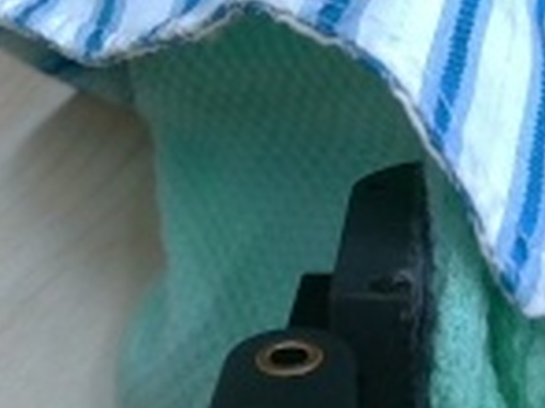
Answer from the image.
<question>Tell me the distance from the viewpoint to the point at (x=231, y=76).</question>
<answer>12.0 centimeters</answer>
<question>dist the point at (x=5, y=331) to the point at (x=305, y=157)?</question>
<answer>5.8 centimeters</answer>
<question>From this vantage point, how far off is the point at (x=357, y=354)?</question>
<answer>7.5 centimeters</answer>
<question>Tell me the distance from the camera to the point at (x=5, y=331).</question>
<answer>14.1 centimeters</answer>
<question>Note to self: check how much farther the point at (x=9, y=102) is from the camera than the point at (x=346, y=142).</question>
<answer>4.7 centimeters</answer>
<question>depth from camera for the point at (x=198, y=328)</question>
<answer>12.1 centimeters</answer>
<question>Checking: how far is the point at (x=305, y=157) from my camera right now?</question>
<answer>12.0 centimeters</answer>
